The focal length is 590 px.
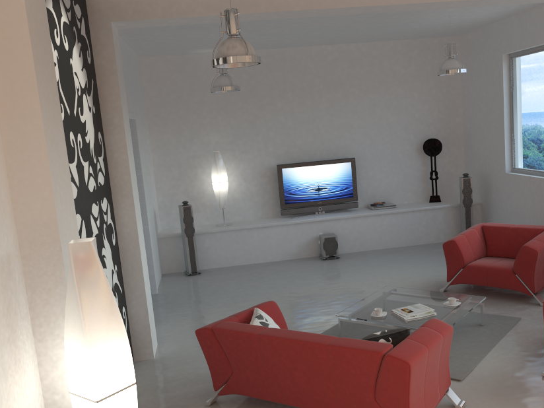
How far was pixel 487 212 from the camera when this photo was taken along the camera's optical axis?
32.1ft

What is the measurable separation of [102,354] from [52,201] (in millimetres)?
799

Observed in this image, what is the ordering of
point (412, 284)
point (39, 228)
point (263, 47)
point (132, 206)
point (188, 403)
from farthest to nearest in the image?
point (263, 47) > point (412, 284) > point (132, 206) > point (188, 403) > point (39, 228)

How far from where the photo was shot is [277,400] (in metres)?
4.39

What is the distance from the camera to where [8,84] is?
2843 mm

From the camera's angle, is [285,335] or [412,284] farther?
[412,284]

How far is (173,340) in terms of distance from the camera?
21.1 feet

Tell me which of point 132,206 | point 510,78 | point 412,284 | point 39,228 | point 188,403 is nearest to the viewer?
point 39,228

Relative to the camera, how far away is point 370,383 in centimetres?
383

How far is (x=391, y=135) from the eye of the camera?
1032 cm

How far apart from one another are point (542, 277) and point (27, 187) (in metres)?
5.74

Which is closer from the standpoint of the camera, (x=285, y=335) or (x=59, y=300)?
(x=59, y=300)

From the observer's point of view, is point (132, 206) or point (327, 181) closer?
point (132, 206)

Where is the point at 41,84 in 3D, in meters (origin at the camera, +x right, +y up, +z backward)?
(-1.13, 0.59, -2.94)

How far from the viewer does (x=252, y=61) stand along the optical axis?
437 centimetres

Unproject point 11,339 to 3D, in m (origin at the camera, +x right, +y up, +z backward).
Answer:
(-1.19, -0.62, -2.70)

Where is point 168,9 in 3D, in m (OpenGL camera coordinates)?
(-0.96, 1.82, -5.56)

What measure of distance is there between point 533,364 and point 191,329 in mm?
3652

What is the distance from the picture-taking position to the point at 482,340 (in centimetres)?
558

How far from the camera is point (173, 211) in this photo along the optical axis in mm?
10080

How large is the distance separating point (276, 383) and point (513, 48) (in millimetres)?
6525

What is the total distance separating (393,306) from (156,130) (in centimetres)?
552

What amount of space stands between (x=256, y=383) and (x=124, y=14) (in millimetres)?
3529
